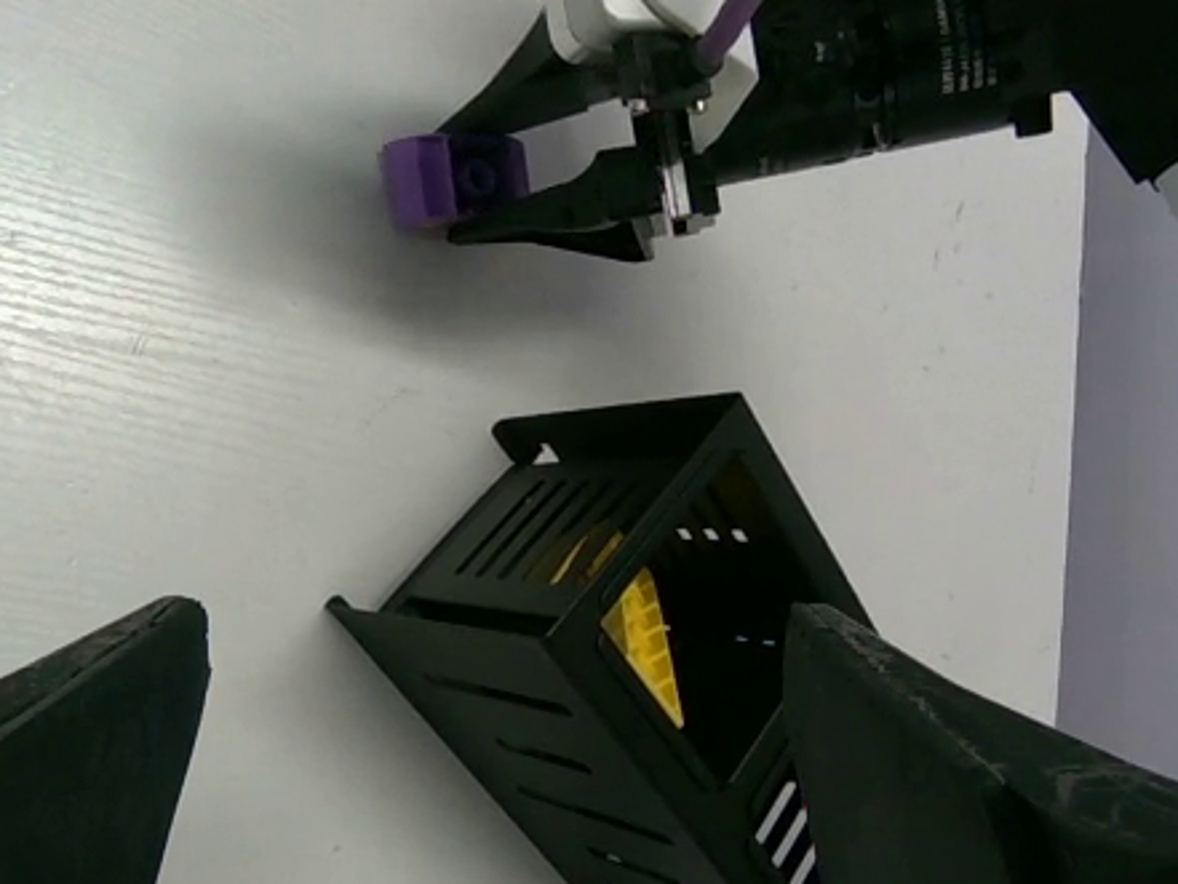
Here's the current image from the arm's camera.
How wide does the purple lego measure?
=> 30 mm
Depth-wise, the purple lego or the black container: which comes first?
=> the black container
